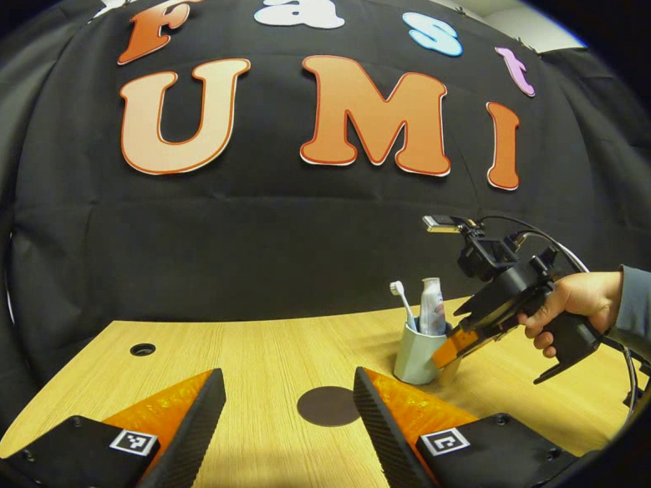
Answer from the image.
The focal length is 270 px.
In terms of distance to the camera, between the coaster at (328, 405) and pixel (462, 144) the larger belongs to pixel (462, 144).
In terms of distance to the camera, between pixel (272, 350) and the cup at (418, 355) the larger belongs to pixel (272, 350).
In terms of distance to the camera, between pixel (319, 168) and pixel (461, 388) the larger belongs to pixel (319, 168).
In terms of distance to the camera, between pixel (487, 336) and pixel (393, 165) the larger belongs to pixel (393, 165).
Looking through the camera, pixel (414, 112) is about 566 millimetres away.
